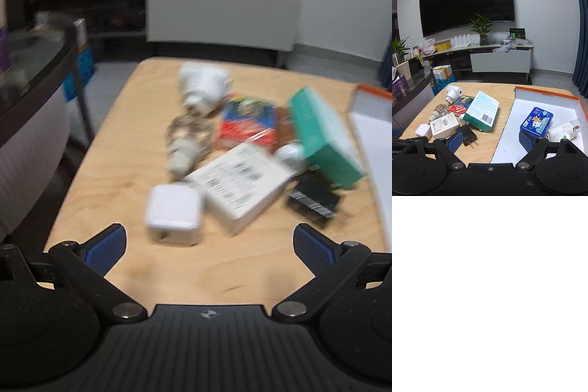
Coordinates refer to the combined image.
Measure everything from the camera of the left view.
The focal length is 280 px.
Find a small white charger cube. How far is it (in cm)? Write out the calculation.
Location: (173, 211)
Edges: (171, 244), (176, 183)
Size in pixels = sqrt((176 - 171)^2 + (244 - 183)^2) = 61 px
True size: about 4.9 cm
Distance = focal length * true size / size in pixels = 280 * 4.9 / 61 = 22.5 cm
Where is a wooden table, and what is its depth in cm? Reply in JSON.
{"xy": [121, 170], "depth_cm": 27.2}
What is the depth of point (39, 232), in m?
0.447
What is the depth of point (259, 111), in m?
0.332
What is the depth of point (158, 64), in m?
0.447
